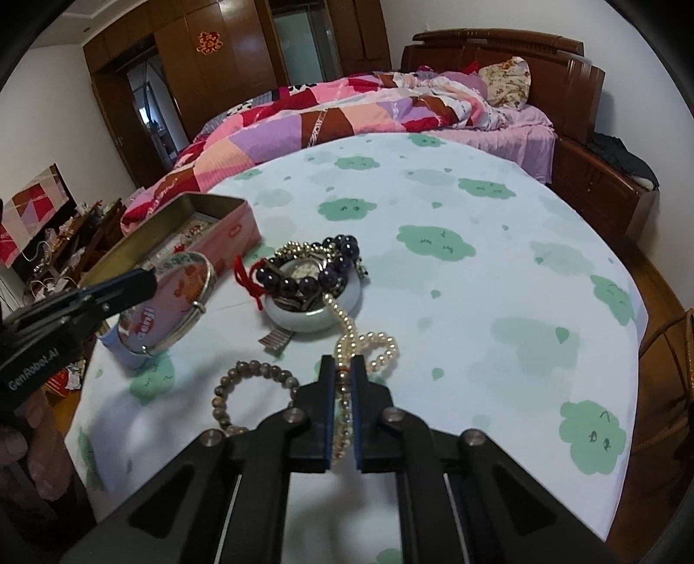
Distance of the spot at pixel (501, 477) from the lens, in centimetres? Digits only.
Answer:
4.8
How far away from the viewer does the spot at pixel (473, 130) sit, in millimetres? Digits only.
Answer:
837
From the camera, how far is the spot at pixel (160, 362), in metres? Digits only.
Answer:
0.186
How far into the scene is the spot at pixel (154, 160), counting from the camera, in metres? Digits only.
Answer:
2.823
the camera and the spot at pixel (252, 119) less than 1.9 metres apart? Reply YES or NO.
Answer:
YES
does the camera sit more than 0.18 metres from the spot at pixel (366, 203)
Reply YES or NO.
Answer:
YES
